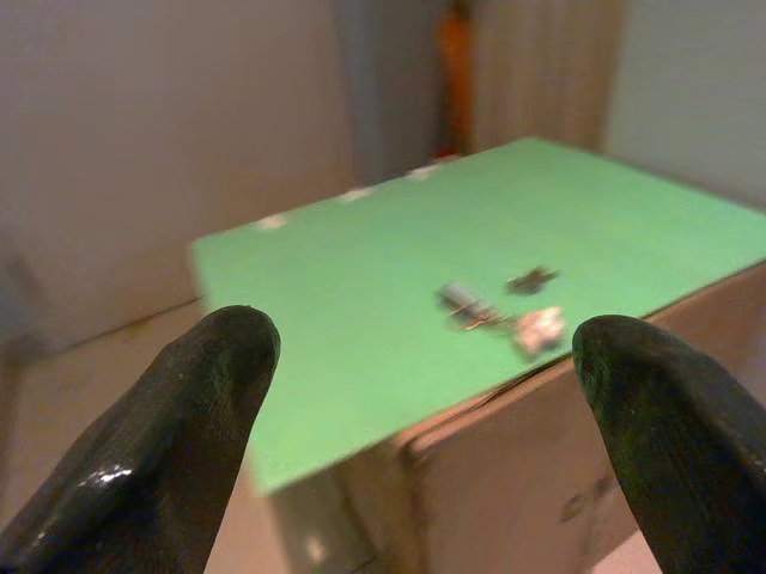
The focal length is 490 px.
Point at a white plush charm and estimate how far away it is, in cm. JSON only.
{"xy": [541, 328], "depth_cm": 41.6}
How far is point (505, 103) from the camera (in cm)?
104.3
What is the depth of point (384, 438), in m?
0.345
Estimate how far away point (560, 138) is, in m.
0.952
